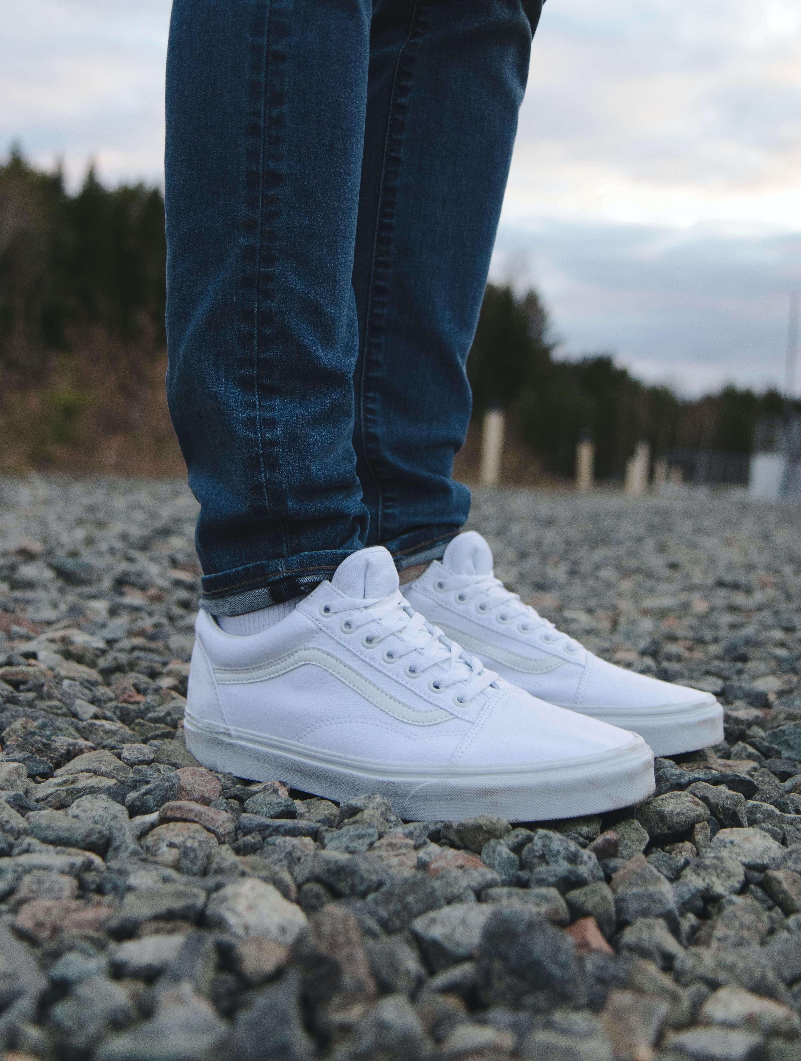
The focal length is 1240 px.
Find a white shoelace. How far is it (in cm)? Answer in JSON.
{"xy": [416, 643], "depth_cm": 78.2}
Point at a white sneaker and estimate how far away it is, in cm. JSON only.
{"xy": [395, 712], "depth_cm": 76.4}
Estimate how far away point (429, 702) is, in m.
0.764
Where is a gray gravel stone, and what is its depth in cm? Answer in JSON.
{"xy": [526, 961], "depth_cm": 56.2}
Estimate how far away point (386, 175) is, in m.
0.898
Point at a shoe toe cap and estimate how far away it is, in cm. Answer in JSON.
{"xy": [538, 733], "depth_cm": 74.0}
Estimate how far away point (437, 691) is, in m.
0.767
